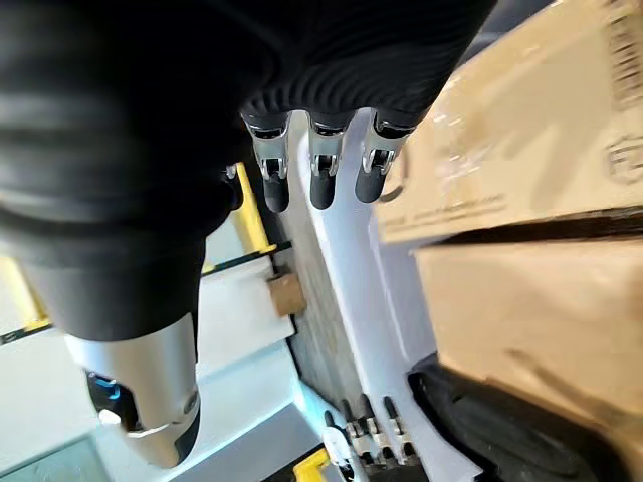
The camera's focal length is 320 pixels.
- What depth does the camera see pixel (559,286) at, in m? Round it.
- Roughly 0.29 metres.
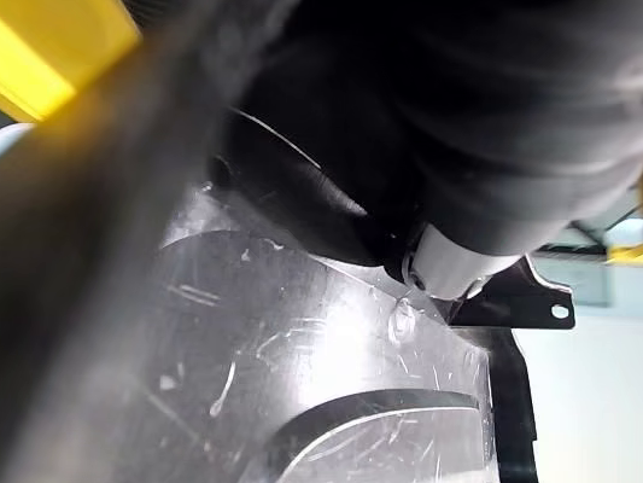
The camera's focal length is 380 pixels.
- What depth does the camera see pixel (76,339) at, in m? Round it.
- Roughly 0.08 metres.
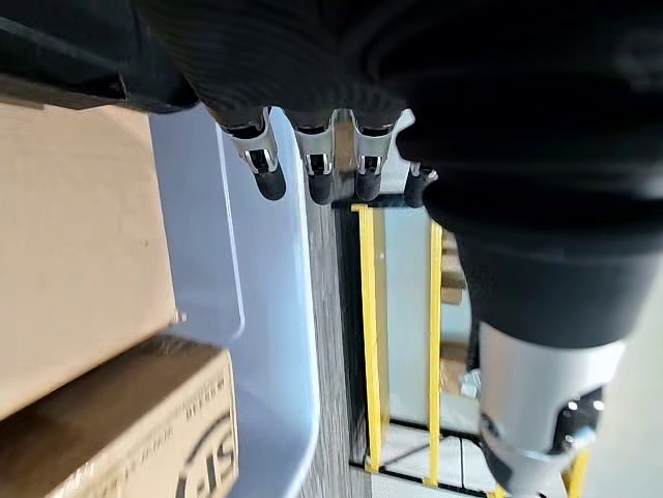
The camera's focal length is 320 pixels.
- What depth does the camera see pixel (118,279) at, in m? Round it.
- Roughly 0.21 metres.
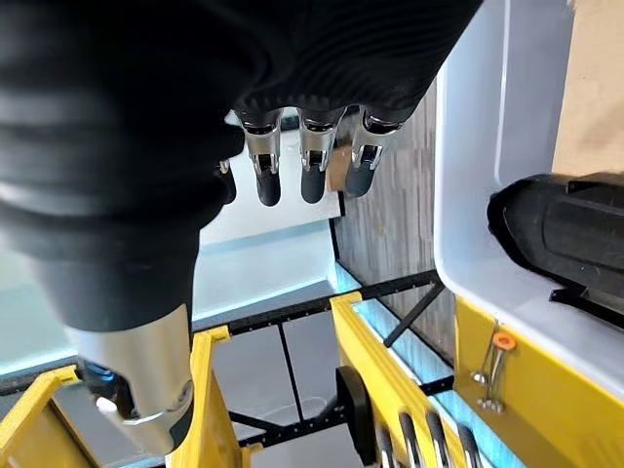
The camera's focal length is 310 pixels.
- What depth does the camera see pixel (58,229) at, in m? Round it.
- Roughly 0.06 metres.
